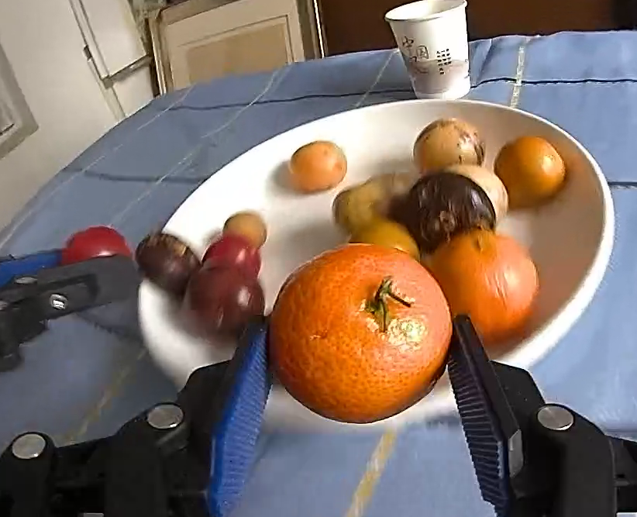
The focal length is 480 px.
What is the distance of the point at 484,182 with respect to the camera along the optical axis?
0.224m

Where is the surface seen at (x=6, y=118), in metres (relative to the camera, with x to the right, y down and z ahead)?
(-0.977, -0.394, 1.198)

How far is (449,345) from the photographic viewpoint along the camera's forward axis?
11.4 centimetres

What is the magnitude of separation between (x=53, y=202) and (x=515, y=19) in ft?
3.562

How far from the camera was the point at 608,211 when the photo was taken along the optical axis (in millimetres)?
183

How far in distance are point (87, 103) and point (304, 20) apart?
757mm

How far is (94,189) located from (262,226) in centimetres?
30.3

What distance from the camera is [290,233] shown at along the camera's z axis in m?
0.305

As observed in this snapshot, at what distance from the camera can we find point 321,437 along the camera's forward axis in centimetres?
19.3

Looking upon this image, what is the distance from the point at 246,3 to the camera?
124.5 centimetres

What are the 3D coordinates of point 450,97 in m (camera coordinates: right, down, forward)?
(0.117, -0.143, 0.396)

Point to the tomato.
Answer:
(97, 244)

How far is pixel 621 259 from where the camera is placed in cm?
20.6

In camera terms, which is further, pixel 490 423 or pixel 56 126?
pixel 56 126

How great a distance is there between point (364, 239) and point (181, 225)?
0.138 metres

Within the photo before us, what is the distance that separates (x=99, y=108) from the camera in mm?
1404

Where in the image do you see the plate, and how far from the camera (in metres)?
(585,221), 0.198 metres

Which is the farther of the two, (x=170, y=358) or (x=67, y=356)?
(x=67, y=356)

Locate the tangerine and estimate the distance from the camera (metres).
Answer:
(360,333), 0.105 metres

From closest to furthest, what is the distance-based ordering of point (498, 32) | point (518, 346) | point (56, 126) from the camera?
1. point (518, 346)
2. point (498, 32)
3. point (56, 126)
